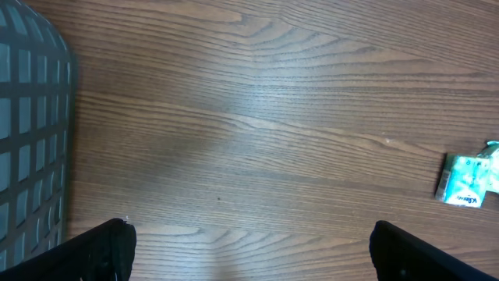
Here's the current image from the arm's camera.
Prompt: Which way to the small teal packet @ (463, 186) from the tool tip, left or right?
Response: It's right for the small teal packet @ (463, 186).

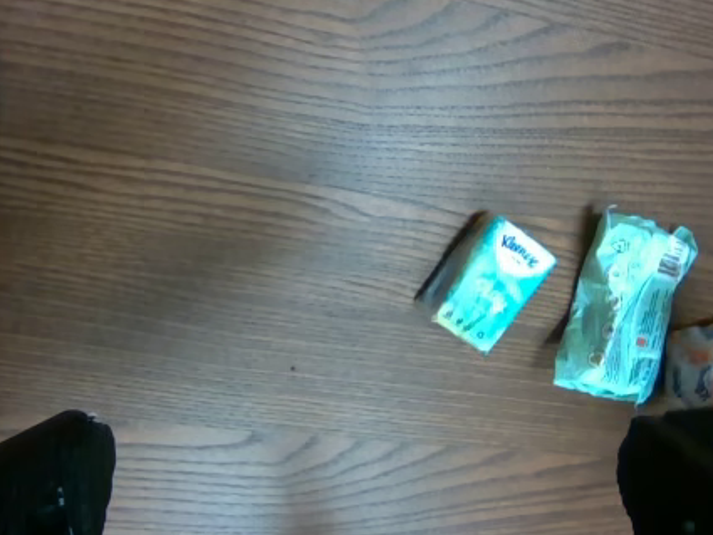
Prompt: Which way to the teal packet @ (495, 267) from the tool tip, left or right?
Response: It's right for the teal packet @ (495, 267).

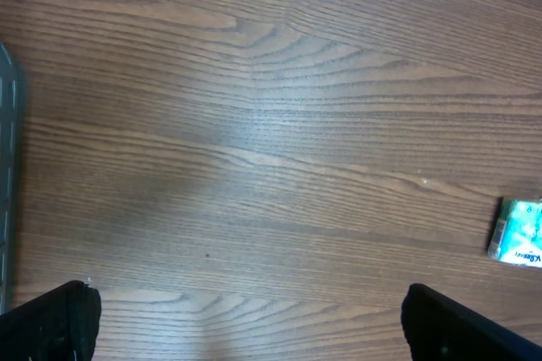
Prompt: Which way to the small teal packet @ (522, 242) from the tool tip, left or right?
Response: It's right for the small teal packet @ (522, 242).

